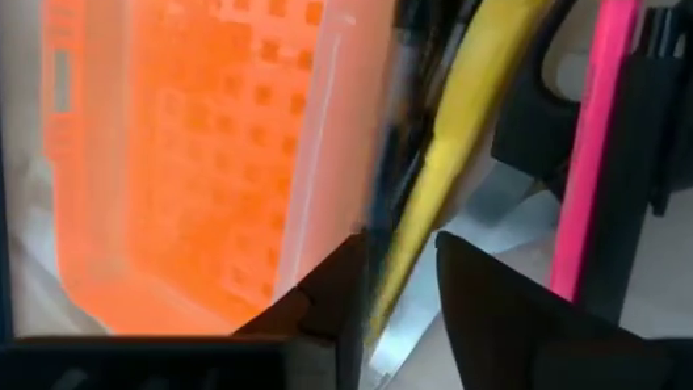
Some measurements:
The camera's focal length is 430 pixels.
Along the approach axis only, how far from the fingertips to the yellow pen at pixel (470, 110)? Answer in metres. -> roughly 0.011 metres
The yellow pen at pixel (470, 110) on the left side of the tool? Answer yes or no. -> no
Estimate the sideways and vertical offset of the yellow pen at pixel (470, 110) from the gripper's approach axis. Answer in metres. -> right 0.017 metres and up 0.034 metres
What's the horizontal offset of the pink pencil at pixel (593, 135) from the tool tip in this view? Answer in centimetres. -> right 3.6 centimetres
